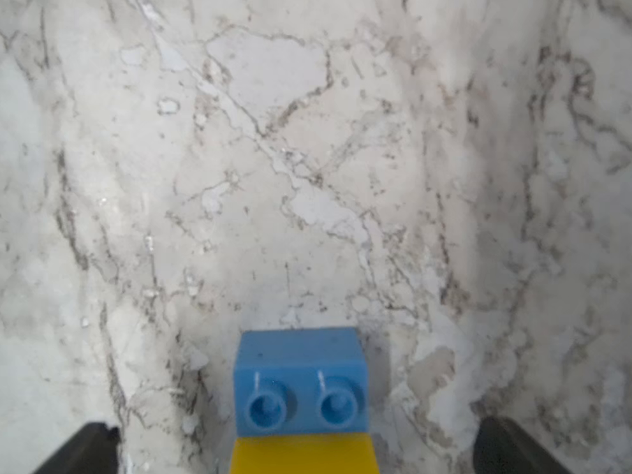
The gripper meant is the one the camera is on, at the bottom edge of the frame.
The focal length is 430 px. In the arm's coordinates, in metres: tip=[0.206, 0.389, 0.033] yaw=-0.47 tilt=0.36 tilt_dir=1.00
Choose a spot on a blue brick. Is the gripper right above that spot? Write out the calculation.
Blue brick: at (302, 370)
Where the gripper would land: (289, 449)
Offset right in the picture ≈ 0.003 m
Offset up in the picture ≈ 0.015 m
Picture right, in the arm's axes = (cos(yaw), sin(yaw)) = (cos(-0.47), sin(-0.47)) = (0.892, -0.453)
Picture up, in the arm's axes = (-sin(yaw), cos(yaw)) = (0.453, 0.892)
Move = offset right × picture right + offset up × picture up = 0.003 × (0.892, -0.453) + 0.015 × (0.453, 0.892) = (0.009, 0.012) m
Target = tip + move = (0.206, 0.389) + (0.009, 0.012) = (0.215, 0.401) m
Length of the move = √(0.009² + 0.012²) = 0.015 m
Lined up (within 0.02 m)? 0.015 < 0.02, so yes
